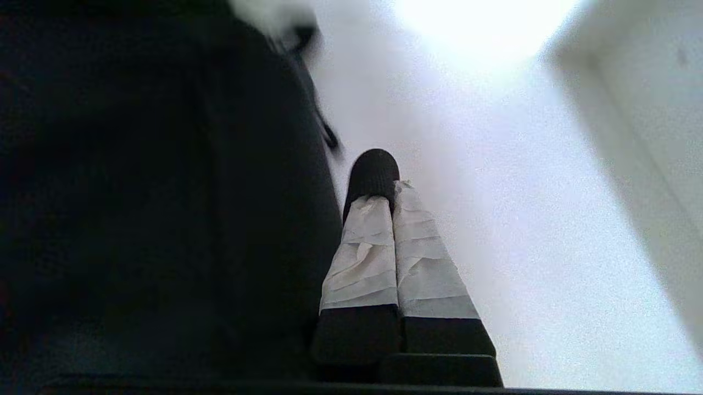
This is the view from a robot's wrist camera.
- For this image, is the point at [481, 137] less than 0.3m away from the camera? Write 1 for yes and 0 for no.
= 0
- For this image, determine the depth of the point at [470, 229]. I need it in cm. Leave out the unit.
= 36.2
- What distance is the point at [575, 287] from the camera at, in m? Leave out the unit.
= 0.357
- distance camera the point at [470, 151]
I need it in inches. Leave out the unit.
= 16.6
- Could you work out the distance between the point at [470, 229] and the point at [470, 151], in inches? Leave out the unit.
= 4.2
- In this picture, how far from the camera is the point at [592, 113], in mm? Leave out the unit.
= 537
